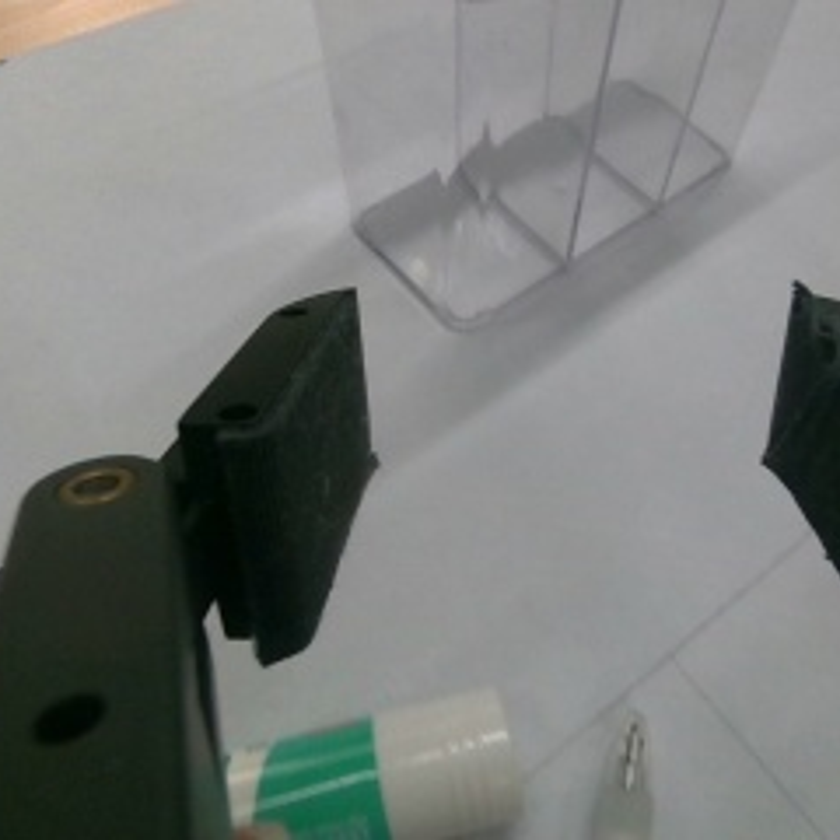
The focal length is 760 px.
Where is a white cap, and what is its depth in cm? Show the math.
Location: (446, 757)
Edges: (383, 782), (512, 754)
Size in pixels = sqrt((512 - 383)**2 + (782 - 754)**2) = 132 px
True size ~ 2.5 cm
Depth = focal length * true size / size in pixels = 760 * 2.5 / 132 = 14.4 cm
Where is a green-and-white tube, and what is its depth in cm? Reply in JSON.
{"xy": [404, 775], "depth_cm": 14.0}
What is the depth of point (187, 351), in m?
0.212
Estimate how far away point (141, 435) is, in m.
0.198
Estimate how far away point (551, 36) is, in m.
0.176
